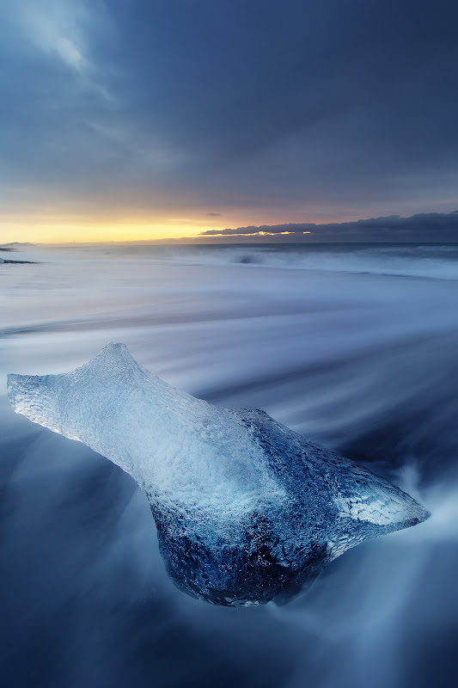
how far away is the iceberg chunk at (217, 478) from the point at (101, 502)
(A) 42.8 centimetres
(B) 74.7 centimetres
(A)
Estimate the distance from the camera to the iceberg chunk at (217, 478).
(A) 40.2 centimetres
(B) 18.4 centimetres
(C) 8.4 centimetres
(D) 87.9 centimetres
(D)
How far is the point at (248, 482) from where the picture was taken?
(A) 167.7 centimetres
(B) 87.9 centimetres
(C) 46.0 centimetres
(B)
How far apart, point to point, are the point at (366, 520) and the point at (248, 482)?
(A) 128.8 centimetres
(B) 46.1 centimetres
(C) 27.6 centimetres
(D) 77.1 centimetres
(C)
please estimate depth for the point at (33, 384)
(A) 119.3 centimetres
(B) 58.6 centimetres
(C) 242.9 centimetres
(D) 494.5 centimetres
(A)
Determine whether the point at (366, 520) is located at a distance greater than 50 centimetres from the camera.
(A) Yes
(B) No
(A)
depth from camera for the point at (101, 502)
(A) 65.1 centimetres
(B) 113.6 centimetres
(B)
